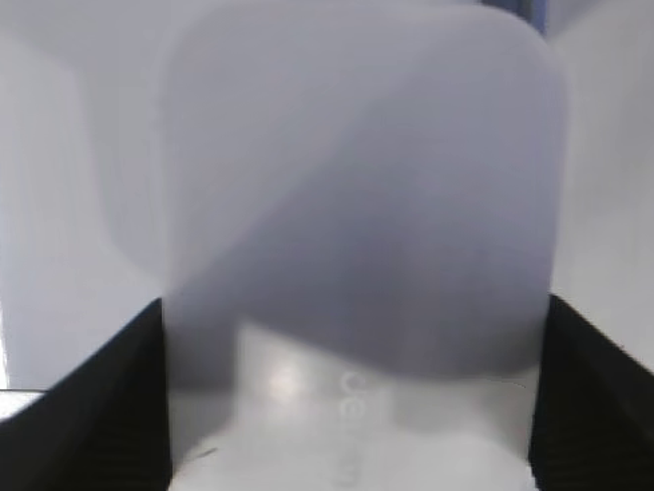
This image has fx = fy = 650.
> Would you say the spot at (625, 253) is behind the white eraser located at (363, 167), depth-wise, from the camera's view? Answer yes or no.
yes
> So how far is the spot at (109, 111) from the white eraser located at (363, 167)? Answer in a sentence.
The segment joining the spot at (109, 111) and the white eraser located at (363, 167) has a length of 12.9 cm.
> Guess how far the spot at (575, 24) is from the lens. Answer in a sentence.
From where the picture was taken, the spot at (575, 24) is about 18.8 cm away.
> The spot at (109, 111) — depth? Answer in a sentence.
In this image, the depth of the spot at (109, 111) is roughly 20.3 cm.
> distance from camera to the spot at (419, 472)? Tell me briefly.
The depth of the spot at (419, 472) is 11.3 cm.
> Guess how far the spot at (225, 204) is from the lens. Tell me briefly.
The spot at (225, 204) sits 10.1 cm from the camera.
